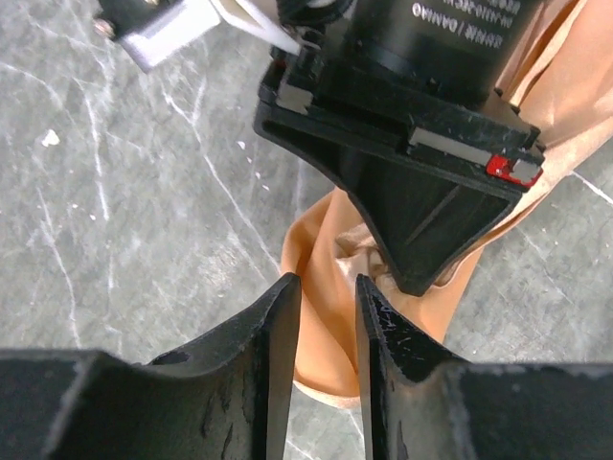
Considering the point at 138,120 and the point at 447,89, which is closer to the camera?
the point at 447,89

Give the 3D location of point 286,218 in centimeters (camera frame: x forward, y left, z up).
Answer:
(24.3, 1.1, 0.7)

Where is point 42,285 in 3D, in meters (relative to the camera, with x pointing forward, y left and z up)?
(0.289, 0.174, -0.037)

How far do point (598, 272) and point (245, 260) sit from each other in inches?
7.54

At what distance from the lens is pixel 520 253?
0.680 feet

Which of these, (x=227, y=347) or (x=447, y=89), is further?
(x=447, y=89)

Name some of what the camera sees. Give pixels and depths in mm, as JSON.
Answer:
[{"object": "napkin", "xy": [599, 66], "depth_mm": 165}]

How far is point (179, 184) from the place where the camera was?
0.263 meters

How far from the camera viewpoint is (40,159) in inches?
11.47

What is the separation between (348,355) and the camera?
20.0cm

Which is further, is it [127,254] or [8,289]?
[8,289]

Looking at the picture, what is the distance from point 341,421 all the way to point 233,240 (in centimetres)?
12.2

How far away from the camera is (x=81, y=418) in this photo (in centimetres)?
3.4

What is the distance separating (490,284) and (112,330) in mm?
232

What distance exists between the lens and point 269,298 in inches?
4.56

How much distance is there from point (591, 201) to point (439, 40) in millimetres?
139

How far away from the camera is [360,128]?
13.6 cm

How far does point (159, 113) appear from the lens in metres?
0.267
